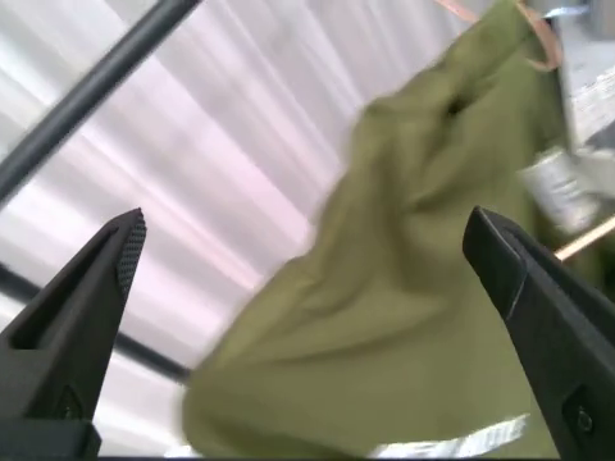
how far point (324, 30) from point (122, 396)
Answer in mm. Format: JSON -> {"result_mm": 1207}
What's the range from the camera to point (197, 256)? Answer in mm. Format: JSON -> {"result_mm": 1195}
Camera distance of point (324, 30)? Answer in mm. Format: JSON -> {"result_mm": 1145}
